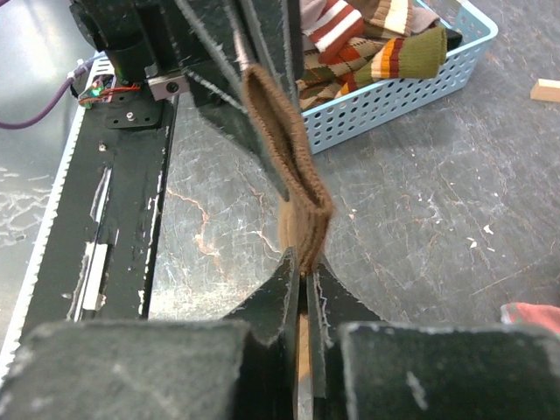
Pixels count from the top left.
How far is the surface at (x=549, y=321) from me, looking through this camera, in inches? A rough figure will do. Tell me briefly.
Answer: The estimated depth of the surface at (x=549, y=321) from the camera is 10 inches.
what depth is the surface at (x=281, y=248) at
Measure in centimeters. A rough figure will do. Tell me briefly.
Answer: The distance from the camera to the surface at (x=281, y=248) is 39 centimeters.
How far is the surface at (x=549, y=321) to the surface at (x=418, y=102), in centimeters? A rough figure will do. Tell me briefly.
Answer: Straight-line distance, the surface at (x=549, y=321) to the surface at (x=418, y=102): 29 centimeters.
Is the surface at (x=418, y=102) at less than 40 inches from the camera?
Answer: yes
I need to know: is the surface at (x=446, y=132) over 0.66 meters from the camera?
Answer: no
